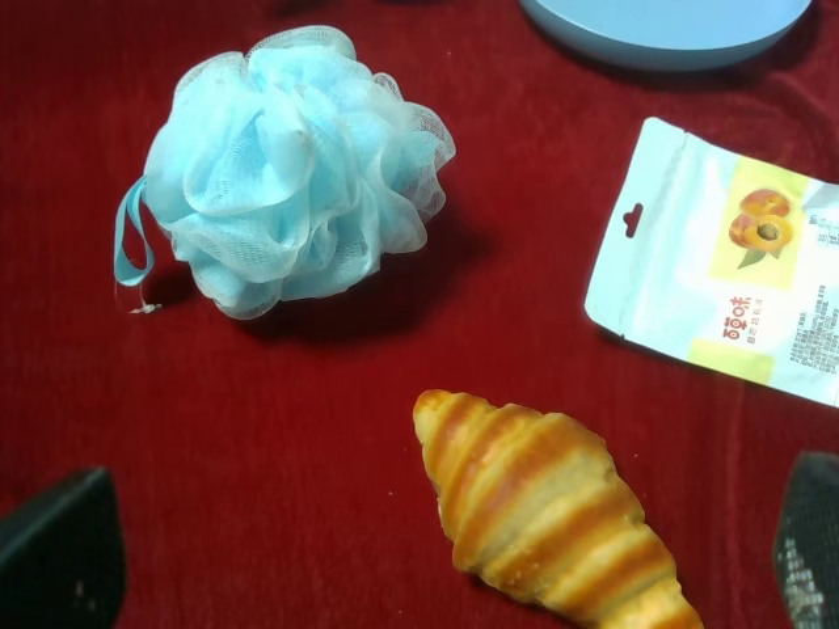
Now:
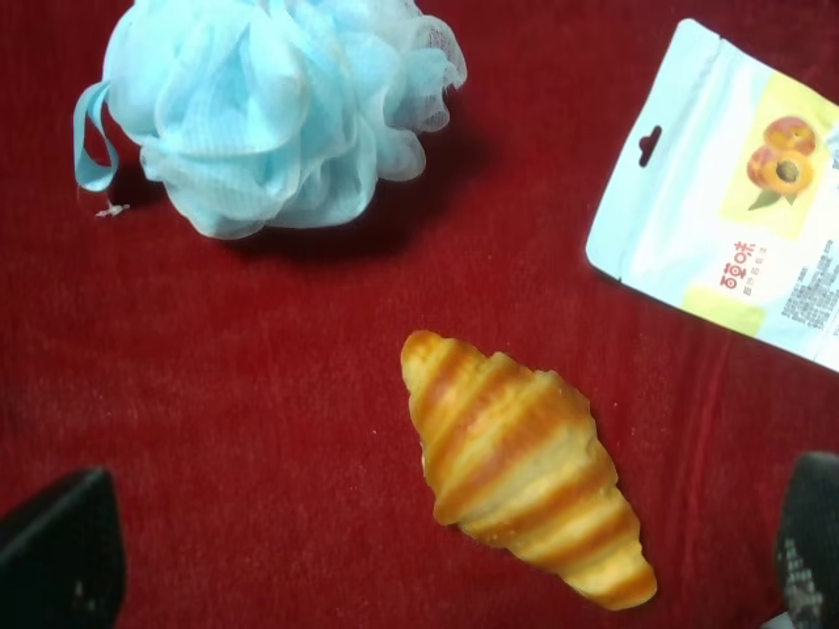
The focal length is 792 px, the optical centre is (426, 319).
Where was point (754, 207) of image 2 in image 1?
[742, 266]
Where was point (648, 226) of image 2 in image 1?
[642, 287]
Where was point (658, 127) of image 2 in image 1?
[639, 204]
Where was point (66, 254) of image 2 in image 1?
[100, 349]
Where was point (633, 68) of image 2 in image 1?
[613, 173]
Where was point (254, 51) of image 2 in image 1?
[268, 118]
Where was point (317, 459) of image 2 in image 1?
[333, 523]
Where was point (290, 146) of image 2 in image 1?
[299, 197]
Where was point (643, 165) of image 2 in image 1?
[629, 236]
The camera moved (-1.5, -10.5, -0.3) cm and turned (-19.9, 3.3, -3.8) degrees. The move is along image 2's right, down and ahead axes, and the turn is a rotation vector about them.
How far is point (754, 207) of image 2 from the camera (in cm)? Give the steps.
Match in image 1: (742, 266)
Lens distortion: small
Corrected for the turn = (742, 266) rotated by (19.9, -3.3, 3.8) degrees = (726, -2)
Shift in y = -2 − 207 = -209 px
Pixels from centre = -2 − 319 = -321 px
Depth = (focal length × move down − pixels from centre × move ahead) ÷ shift = (792 × (-10.5) − (-321) × (-0.3)) ÷ (-209) = (-8316 − 96.3) ÷ (-209) = -8412.3 ÷ (-209) = 40.3 cm
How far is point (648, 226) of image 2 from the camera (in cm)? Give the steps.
Match in image 1: (642, 287)
Lens distortion: small
Corrected for the turn = (642, 287) rotated by (19.9, -3.3, 3.8) degrees = (619, 13)
Shift in y = 13 − 226 = -213 px
Pixels from centre = 13 − 319 = -306 px
Depth = (focal length × move down − pixels from centre × move ahead) ÷ shift = (792 × (-10.5) − (-306) × (-0.3)) ÷ (-213) = (-8316 − 91.8) ÷ (-213) = -8407.8 ÷ (-213) = 39.5 cm
